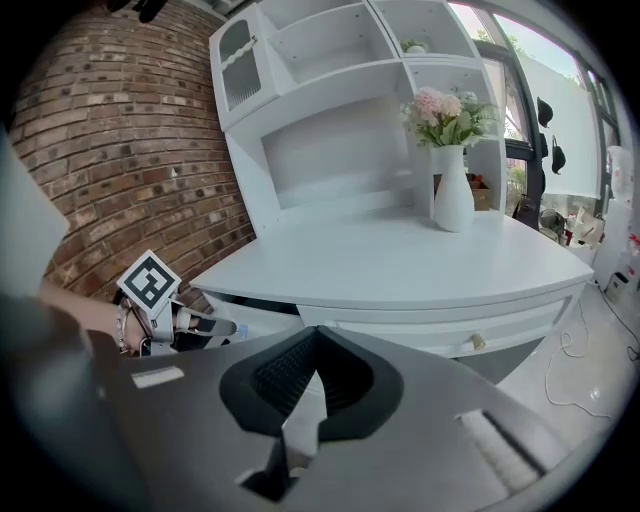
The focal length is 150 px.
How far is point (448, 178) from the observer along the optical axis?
0.262m

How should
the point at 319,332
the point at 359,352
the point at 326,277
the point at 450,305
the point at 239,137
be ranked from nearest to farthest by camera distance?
the point at 359,352 → the point at 319,332 → the point at 450,305 → the point at 326,277 → the point at 239,137

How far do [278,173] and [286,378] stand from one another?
3.139 feet

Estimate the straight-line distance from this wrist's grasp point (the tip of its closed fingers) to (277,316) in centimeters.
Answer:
29.9

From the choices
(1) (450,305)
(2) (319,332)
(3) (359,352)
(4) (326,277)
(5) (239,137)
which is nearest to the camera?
(3) (359,352)

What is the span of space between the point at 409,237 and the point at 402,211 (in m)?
0.279

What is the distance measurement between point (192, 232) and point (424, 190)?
0.878 m

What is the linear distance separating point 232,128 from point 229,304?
0.698 metres

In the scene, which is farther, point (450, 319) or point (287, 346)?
point (450, 319)

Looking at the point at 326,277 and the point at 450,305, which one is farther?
the point at 326,277

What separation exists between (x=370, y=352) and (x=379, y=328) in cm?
17.0

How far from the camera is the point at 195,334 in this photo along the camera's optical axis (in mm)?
182

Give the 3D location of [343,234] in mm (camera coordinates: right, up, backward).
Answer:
(74, 56, -449)

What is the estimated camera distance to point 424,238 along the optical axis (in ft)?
0.996

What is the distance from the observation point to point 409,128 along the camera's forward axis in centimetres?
25.0

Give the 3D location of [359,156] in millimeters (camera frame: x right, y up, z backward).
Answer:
(203, 485, -666)

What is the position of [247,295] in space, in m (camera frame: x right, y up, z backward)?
(-0.144, -0.085, -0.280)

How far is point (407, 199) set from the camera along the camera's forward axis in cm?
60.1

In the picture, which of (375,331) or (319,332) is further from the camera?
(375,331)

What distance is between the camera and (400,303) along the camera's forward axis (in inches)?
6.88

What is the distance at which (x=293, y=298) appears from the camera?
0.236 metres

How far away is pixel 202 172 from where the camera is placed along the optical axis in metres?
0.523

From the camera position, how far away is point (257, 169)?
66.7 centimetres

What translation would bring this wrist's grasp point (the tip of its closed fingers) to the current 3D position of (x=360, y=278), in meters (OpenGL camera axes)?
(0.075, 0.012, -0.131)

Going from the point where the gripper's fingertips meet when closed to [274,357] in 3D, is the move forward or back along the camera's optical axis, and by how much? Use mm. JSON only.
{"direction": "back", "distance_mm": 41}

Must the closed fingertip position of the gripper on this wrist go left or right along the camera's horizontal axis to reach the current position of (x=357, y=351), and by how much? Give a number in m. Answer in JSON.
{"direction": "right", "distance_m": 0.028}

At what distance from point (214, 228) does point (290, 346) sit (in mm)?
710
